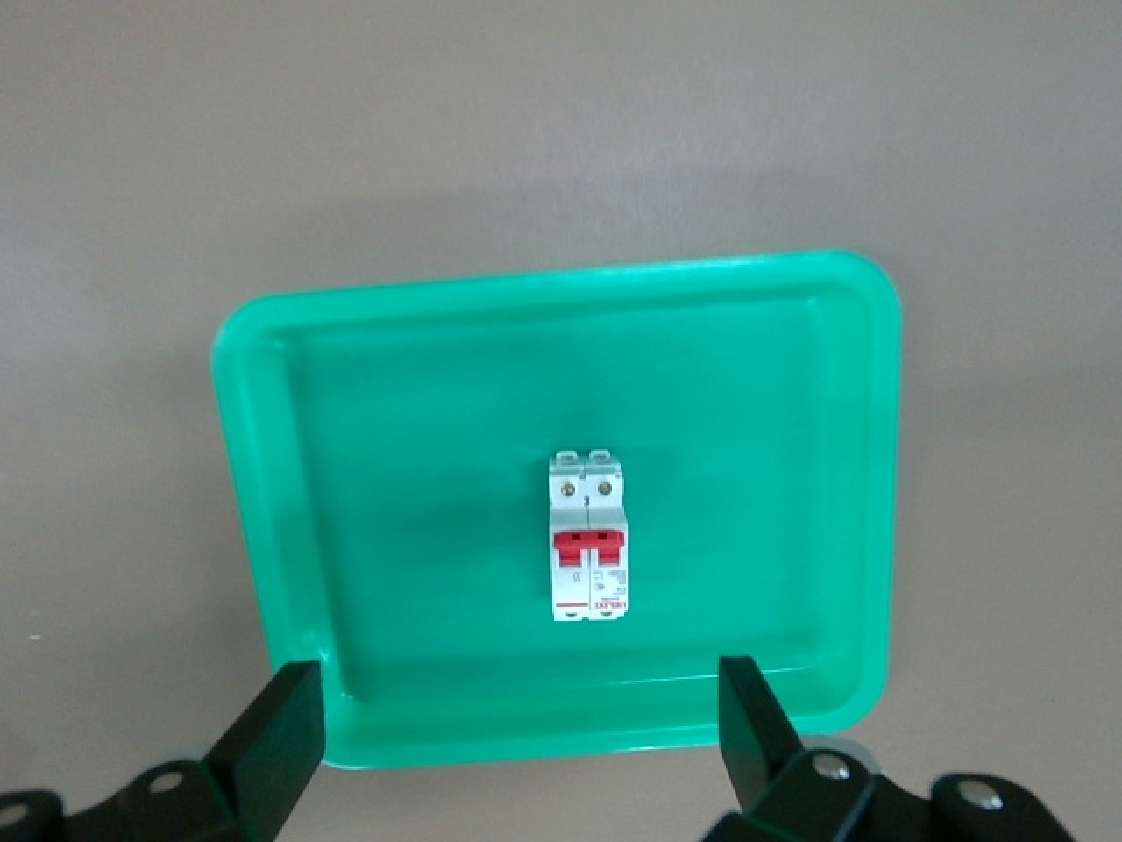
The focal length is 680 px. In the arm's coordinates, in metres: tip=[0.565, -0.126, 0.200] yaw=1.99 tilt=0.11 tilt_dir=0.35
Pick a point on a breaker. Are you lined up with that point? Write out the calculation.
Breaker: at (589, 535)
Spot straight below the gripper: (543, 448)
Offset right in the picture ≈ 0.023 m
Offset up in the picture ≈ -0.023 m
Picture right, in the arm's axes = (cos(yaw), sin(yaw)) = (cos(1.99), sin(1.99)) = (-0.407, 0.913)
Picture up, in the arm's axes = (-sin(yaw), cos(yaw)) = (-0.913, -0.407)
Move = offset right · picture right + offset up · picture up = 0.023 · (-0.407, 0.913) + (-0.023) · (-0.913, -0.407) = (0.012, 0.030) m
New position = tip + move = (0.565, -0.126) + (0.012, 0.030) = (0.577, -0.096) m
Length of the move = √(0.012² + 0.030²) = 0.032 m
Lined up (within 0.02 m)? 0.032 ≥ 0.02, so no
